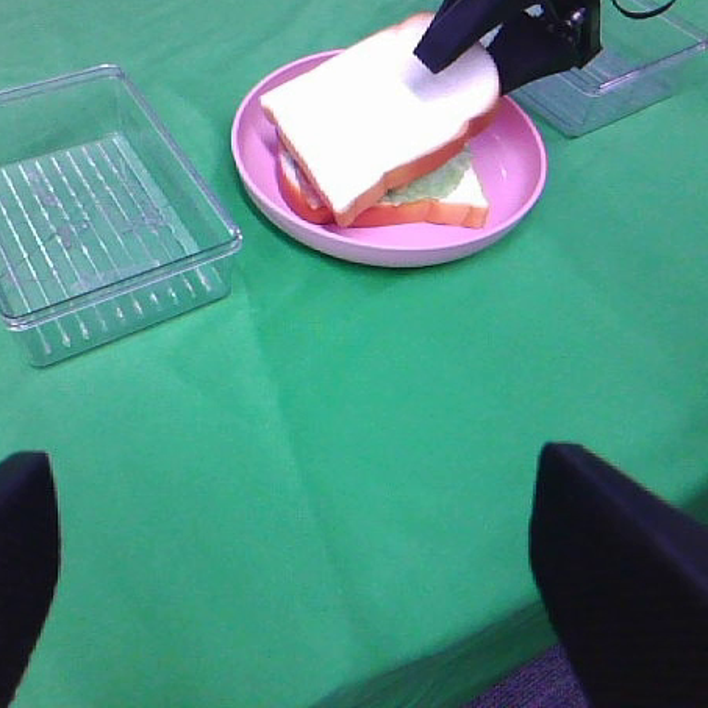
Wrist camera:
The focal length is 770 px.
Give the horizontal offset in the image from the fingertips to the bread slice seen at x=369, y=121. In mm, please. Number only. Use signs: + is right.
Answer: 55
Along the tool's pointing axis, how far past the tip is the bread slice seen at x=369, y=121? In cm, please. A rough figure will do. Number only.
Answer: 40
